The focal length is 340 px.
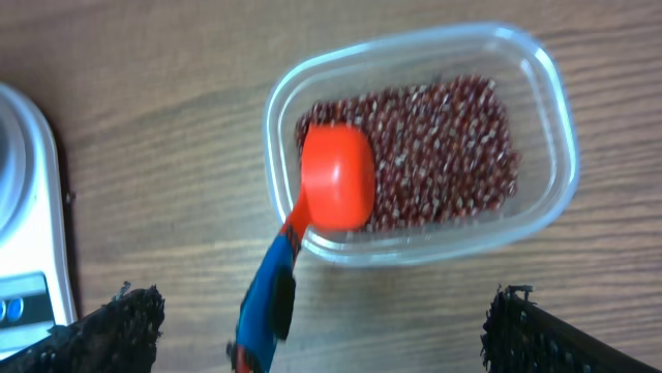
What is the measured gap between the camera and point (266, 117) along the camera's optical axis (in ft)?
0.597

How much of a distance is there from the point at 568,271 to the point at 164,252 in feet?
0.962

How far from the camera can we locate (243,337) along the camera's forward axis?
0.099 m

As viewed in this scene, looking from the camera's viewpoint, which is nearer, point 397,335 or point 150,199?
point 397,335

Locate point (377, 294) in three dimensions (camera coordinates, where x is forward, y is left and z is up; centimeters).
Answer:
(24.0, -3.5, -7.9)

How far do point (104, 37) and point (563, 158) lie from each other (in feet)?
1.131

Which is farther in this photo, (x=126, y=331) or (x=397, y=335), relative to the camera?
(x=397, y=335)

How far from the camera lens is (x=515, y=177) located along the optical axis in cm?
20.3

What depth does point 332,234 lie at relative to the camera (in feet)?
0.617

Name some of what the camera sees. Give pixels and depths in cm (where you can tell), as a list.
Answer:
- clear rectangular plastic tub (554, 135)
- red-orange measuring scoop (336, 177): 17.0 cm

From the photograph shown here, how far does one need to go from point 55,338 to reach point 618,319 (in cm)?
30.1

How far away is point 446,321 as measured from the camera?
9.23 inches

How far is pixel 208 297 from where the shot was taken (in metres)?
0.252

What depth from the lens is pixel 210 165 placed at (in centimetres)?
26.1

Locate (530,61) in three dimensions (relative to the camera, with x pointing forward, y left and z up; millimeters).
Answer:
(175, -106, 65)

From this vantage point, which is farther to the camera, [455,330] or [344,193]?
[455,330]

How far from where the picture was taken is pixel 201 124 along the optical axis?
26.5 cm

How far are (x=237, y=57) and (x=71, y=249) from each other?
202 mm
